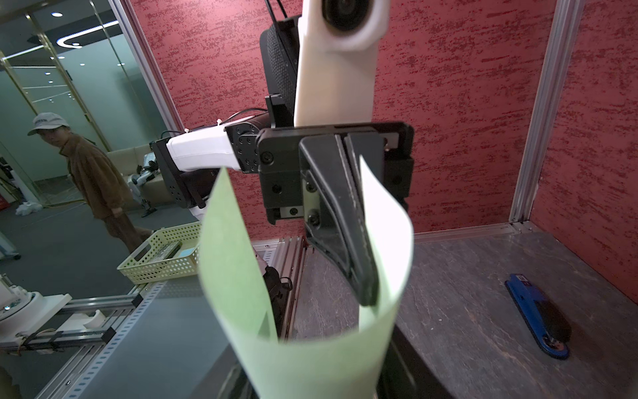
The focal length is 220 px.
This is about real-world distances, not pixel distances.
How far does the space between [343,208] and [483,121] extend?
72.7 centimetres

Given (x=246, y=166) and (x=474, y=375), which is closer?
(x=246, y=166)

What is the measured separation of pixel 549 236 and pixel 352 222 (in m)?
0.829

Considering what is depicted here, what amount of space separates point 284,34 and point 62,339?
965mm

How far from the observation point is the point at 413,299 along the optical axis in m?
0.543

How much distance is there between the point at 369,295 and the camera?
7.2 cm

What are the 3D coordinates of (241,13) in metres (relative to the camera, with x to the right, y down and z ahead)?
(-0.184, -0.420, 0.553)

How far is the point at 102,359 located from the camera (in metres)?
0.572

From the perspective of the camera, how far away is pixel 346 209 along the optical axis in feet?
0.288

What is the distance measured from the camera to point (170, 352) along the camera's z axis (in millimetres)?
551

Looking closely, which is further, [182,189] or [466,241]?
[466,241]

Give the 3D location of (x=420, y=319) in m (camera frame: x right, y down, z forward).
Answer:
(0.235, 0.258, 0.499)

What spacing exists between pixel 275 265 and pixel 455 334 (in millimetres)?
508

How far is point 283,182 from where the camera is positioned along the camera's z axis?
138 mm

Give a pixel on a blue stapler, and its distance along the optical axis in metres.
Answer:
(538, 314), 0.420 metres

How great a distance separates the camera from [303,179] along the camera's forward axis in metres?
0.122

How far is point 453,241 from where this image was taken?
671 mm
